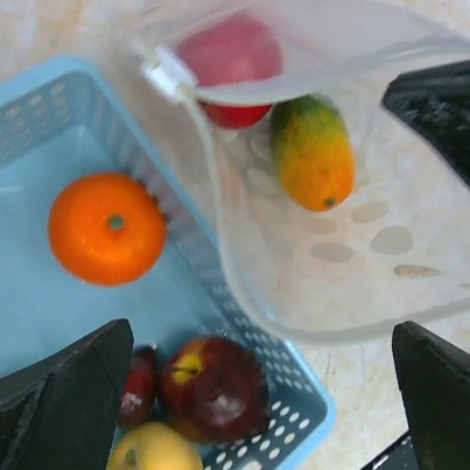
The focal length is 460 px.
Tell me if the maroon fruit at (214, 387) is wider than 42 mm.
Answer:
yes
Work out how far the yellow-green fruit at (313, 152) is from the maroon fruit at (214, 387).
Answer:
181 mm
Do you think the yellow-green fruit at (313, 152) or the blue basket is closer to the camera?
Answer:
the blue basket
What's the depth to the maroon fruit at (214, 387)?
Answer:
303 mm
